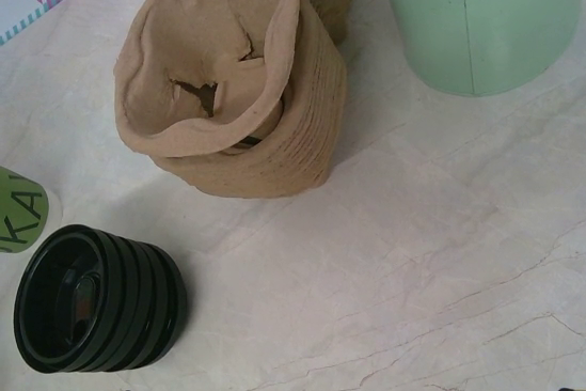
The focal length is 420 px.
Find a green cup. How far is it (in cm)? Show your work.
Location: (25, 201)
Opposite edges: (26, 178), (26, 249)
Apparent size = 249 - 178 = 71 px
True size ≈ 6.1 cm
Depth = focal length * true size / apparent size = 420 * 6.1 / 71 = 36.1 cm
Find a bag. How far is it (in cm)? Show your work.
Location: (231, 83)
Opposite edges: (115, 97), (344, 97)
Apparent size = 344 - 115 = 229 px
True size ≈ 11.8 cm
Depth = focal length * true size / apparent size = 420 * 11.8 / 229 = 21.6 cm
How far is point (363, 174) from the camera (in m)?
0.275
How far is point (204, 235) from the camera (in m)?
0.312
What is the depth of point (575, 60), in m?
0.241
